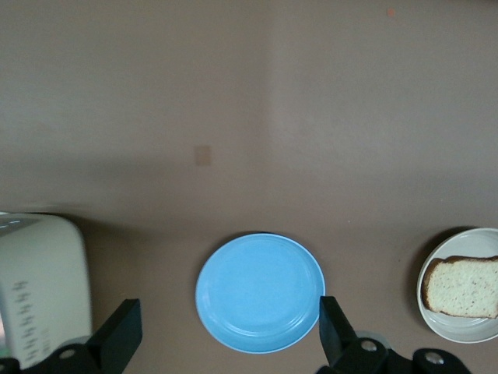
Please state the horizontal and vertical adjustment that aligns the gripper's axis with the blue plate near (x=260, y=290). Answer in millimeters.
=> Move 24 millimeters right and 122 millimeters down.
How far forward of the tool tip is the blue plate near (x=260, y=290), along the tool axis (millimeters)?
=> 302 millimeters.
